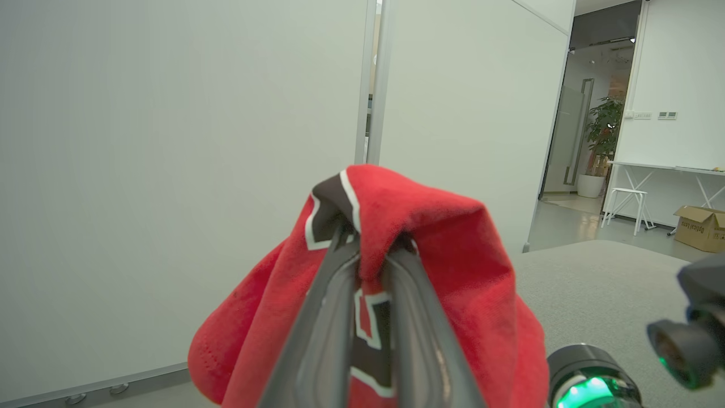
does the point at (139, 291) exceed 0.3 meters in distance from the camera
Yes
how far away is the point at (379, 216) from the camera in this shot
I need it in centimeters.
Close to 7.4 centimeters.
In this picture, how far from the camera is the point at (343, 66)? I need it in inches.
About 28.9 inches.
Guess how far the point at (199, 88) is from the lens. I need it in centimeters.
Depth: 58.2 centimeters.
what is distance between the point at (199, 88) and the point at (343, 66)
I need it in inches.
About 13.9 inches, straight-line.
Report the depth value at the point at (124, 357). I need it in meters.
Roughly 0.609 meters from the viewpoint.
